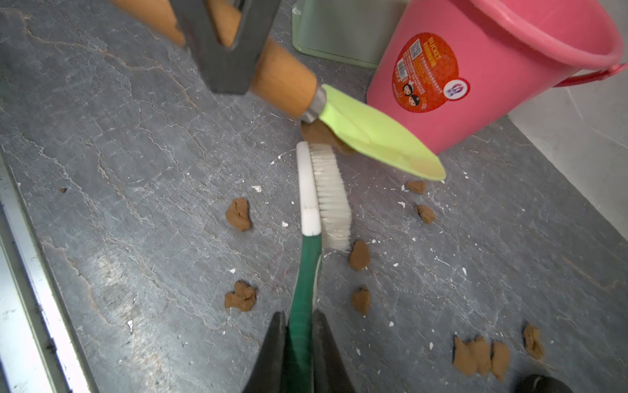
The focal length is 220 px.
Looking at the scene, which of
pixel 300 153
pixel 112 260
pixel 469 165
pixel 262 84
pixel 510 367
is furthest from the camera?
pixel 469 165

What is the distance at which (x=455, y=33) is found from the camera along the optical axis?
0.670ft

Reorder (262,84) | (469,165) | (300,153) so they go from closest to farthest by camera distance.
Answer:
(262,84) < (300,153) < (469,165)

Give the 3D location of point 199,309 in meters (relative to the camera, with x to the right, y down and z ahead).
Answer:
(-0.096, 0.098, 0.205)

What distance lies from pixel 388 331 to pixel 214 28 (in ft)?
0.92

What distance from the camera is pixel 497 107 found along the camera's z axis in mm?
240

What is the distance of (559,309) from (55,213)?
0.61 meters

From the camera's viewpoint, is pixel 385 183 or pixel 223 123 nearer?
pixel 223 123

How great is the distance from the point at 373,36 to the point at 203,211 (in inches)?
13.92

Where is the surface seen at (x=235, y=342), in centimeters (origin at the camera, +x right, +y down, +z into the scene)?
(-6.2, 12.5, 20.2)

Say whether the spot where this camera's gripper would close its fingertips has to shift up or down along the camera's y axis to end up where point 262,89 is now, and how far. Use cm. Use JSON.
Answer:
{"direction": "up", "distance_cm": 9.4}

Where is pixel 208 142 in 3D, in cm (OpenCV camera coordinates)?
(-11.4, -6.2, 26.8)

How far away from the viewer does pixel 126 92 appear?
0.27 m

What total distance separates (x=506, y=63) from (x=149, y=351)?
0.39 metres

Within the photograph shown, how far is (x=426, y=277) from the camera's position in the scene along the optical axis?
0.897 feet

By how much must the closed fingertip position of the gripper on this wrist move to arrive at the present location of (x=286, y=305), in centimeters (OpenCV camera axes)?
(-1.7, 5.2, 12.9)

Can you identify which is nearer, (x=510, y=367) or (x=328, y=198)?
(x=328, y=198)

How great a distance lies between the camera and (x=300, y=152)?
0.15m

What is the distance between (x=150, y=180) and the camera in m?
0.24

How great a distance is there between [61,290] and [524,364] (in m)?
0.49

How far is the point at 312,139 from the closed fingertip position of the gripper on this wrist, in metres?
0.08

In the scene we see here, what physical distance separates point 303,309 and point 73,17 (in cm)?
44.9

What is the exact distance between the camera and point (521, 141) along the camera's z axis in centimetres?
43.2

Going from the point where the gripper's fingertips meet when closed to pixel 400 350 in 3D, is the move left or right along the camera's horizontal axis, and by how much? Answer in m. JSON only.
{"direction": "right", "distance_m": 0.105}

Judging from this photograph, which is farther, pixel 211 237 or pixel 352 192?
pixel 352 192

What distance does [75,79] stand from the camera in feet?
0.85

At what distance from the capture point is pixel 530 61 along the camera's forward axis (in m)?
0.19
